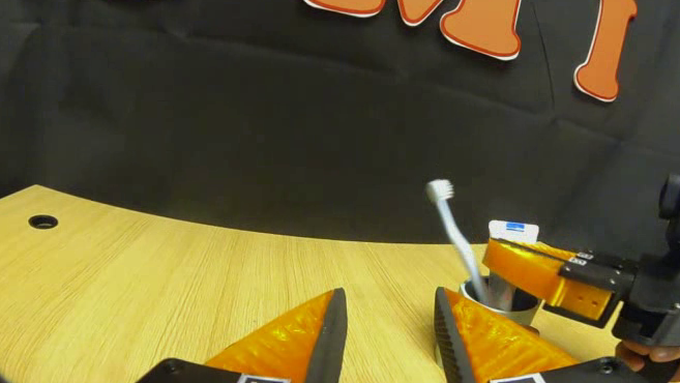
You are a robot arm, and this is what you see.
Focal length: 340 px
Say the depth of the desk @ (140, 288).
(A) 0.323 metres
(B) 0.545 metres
A
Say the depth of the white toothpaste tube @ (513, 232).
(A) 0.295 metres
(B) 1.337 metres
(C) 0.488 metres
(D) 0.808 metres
A
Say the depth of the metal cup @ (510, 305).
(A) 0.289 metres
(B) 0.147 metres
A
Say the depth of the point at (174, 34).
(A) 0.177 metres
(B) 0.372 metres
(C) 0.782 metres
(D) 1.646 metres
B
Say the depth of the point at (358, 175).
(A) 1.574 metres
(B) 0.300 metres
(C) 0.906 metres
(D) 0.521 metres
D
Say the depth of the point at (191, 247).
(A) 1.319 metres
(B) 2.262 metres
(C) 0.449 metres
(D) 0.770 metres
C
